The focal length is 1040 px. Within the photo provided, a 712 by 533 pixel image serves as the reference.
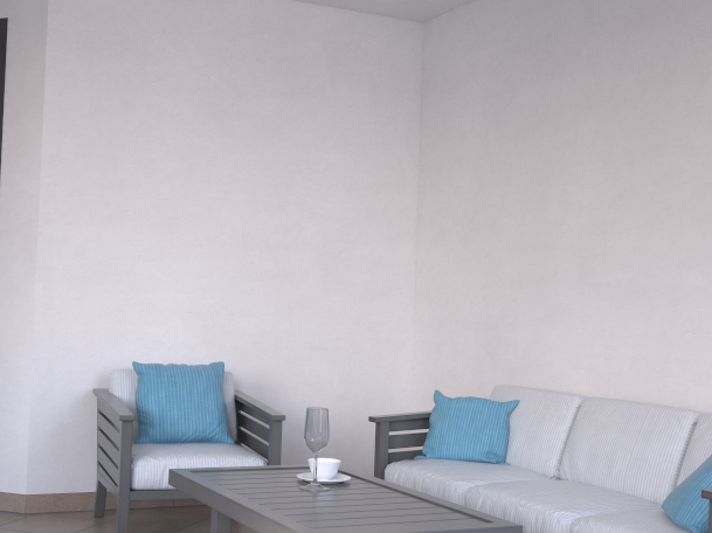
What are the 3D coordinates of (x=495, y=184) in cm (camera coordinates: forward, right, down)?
(570, 75, -45)

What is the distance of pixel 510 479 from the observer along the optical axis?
4.58 m

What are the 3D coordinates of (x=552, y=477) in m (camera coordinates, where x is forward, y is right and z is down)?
(4.69, 0.88, 0.94)

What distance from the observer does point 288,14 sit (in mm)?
6011

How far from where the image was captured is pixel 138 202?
5561 millimetres

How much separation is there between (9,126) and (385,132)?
7.23 feet

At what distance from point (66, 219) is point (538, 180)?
2462mm

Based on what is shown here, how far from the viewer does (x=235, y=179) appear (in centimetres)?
583

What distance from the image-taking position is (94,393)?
5.32m

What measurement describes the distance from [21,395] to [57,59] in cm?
177

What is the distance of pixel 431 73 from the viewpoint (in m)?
6.33

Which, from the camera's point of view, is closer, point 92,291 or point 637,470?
point 637,470

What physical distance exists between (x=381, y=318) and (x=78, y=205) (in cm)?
194

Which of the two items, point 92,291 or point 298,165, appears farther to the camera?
point 298,165

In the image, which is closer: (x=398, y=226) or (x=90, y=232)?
(x=90, y=232)

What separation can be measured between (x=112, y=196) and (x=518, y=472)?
254cm

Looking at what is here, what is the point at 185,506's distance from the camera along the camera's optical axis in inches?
222

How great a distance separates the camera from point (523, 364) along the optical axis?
540 cm

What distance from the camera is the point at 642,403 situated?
440 cm

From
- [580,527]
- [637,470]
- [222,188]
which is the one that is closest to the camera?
[580,527]

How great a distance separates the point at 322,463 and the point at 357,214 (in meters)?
2.61

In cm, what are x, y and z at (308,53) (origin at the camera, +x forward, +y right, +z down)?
(607, -28, -125)

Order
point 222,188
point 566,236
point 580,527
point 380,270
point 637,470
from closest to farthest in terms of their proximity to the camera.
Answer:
point 580,527, point 637,470, point 566,236, point 222,188, point 380,270
